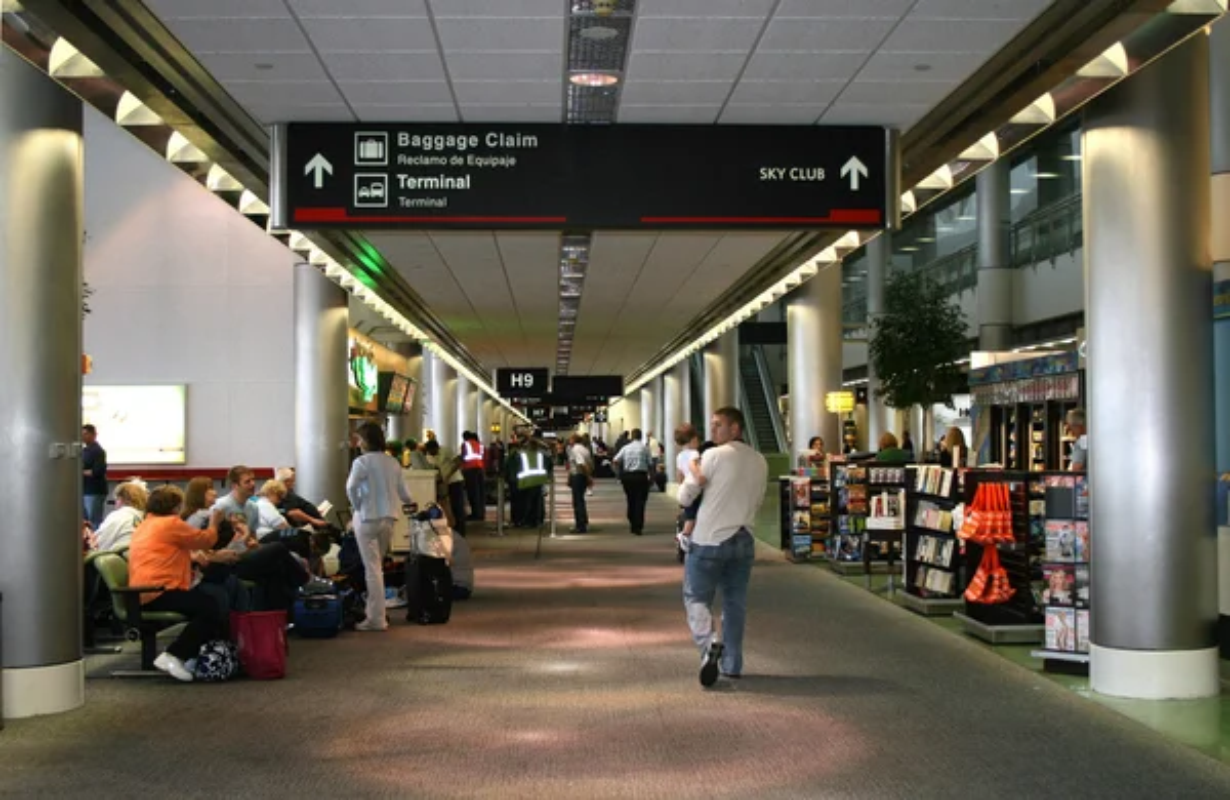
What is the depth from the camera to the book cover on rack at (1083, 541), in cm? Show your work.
Opposite edges: (1081, 521), (1082, 562)
True size across the view ≈ 26.0 cm
Apparent size = sqrt((1082 - 1081)^2 + (562 - 521)^2) = 41 px
Focal length ≈ 1470 px
Distance = focal length * true size / apparent size = 1470 * 26.0 / 41 = 932.2 cm
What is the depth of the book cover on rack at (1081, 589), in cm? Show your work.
Opposite edges: (1082, 564), (1081, 607)
True size across the view ≈ 27.0 cm
Apparent size = sqrt((1082 - 1081)^2 + (607 - 564)^2) = 43 px
Distance = focal length * true size / apparent size = 1470 * 27.0 / 43 = 923.0 cm
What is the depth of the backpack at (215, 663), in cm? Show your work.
Opposite edges: (190, 664), (239, 664)
True size across the view ≈ 29.9 cm
Apparent size = 239 - 190 = 49 px
Distance = focal length * true size / apparent size = 1470 * 29.9 / 49 = 897.0 cm
